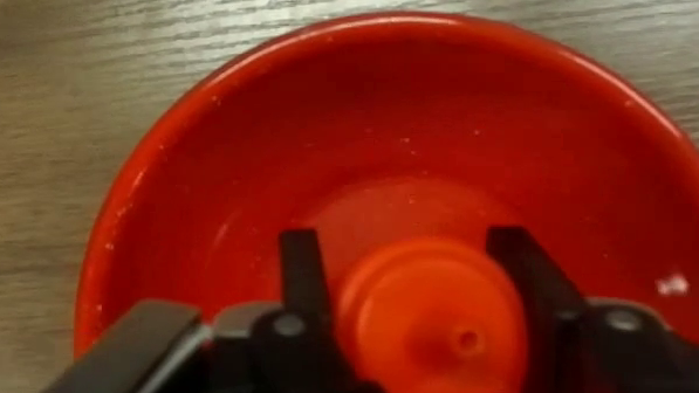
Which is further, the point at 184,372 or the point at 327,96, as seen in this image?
the point at 327,96

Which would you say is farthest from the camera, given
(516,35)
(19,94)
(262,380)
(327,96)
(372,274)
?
(19,94)

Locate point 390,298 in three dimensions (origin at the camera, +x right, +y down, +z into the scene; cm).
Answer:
(0.6, 1.6, 13.7)

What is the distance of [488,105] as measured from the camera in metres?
0.234

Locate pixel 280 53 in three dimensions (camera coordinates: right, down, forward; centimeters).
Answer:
(-1.7, -3.6, 21.4)

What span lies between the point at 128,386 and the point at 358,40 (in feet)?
0.418

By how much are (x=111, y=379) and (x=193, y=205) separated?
13.4 centimetres

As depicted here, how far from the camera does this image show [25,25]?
0.914 ft

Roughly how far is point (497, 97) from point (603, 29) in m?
0.050

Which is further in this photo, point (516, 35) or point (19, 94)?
point (19, 94)

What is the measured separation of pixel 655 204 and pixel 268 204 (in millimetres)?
106

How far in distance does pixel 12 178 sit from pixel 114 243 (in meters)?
0.082

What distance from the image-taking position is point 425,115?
9.59 inches

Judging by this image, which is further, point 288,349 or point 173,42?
point 173,42

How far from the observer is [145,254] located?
230 mm

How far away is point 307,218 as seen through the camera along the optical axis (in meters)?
0.265

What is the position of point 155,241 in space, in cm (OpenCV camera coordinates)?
(-5.4, 1.2, 23.2)

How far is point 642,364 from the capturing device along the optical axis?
11.8cm

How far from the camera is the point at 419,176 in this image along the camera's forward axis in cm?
26.2

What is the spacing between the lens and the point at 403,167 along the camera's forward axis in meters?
0.261

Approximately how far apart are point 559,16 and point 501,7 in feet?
0.054

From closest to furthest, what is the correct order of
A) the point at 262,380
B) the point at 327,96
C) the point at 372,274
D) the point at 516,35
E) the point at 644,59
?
the point at 262,380
the point at 372,274
the point at 516,35
the point at 327,96
the point at 644,59

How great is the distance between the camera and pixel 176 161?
224mm
